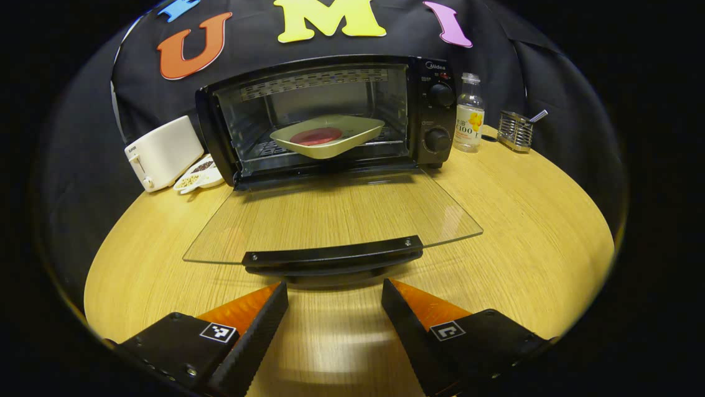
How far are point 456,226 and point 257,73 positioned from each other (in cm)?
28.9

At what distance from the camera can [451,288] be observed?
13.1 cm

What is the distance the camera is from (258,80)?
175 mm

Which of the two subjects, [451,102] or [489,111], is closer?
[451,102]

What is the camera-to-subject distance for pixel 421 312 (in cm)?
9.1

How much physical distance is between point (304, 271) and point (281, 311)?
0.129ft

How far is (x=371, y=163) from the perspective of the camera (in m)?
0.26

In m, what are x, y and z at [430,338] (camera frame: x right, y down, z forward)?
(0.037, 0.071, 0.063)

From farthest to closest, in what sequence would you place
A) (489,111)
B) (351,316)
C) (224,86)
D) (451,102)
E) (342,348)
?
(489,111), (451,102), (224,86), (351,316), (342,348)

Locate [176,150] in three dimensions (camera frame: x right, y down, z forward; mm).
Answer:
(-433, -142, 334)

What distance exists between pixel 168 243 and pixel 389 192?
330 mm

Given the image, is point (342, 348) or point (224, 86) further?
point (224, 86)

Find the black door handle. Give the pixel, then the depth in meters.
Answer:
(333, 257), 0.128 meters

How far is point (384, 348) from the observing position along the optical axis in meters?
0.10

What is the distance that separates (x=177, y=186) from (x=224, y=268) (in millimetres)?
286

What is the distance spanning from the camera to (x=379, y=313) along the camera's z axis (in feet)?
0.42

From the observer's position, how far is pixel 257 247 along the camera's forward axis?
189mm

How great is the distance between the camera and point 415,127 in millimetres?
229
